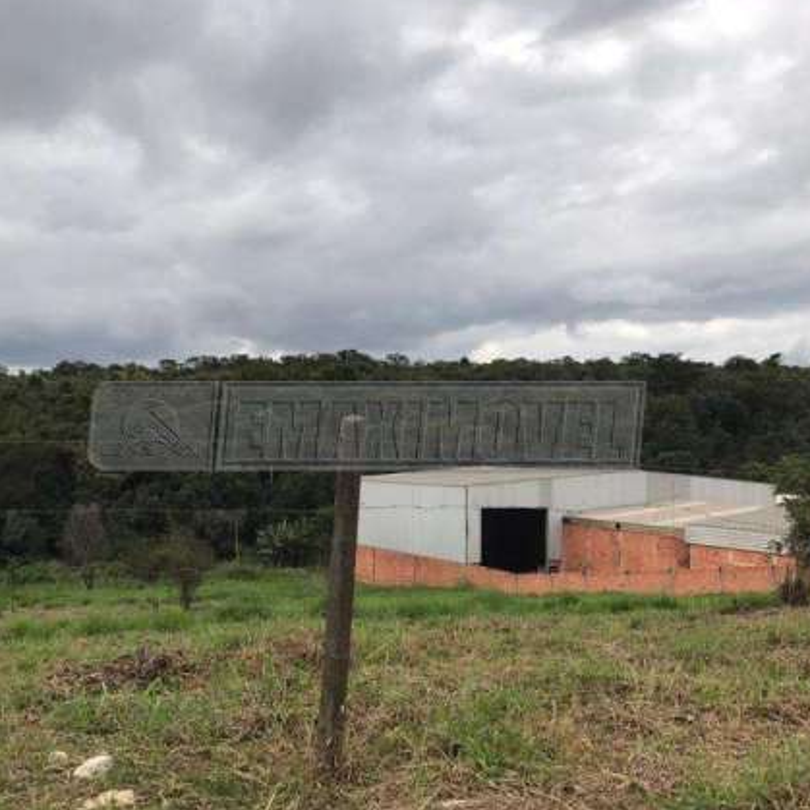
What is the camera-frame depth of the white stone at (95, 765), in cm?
427.9
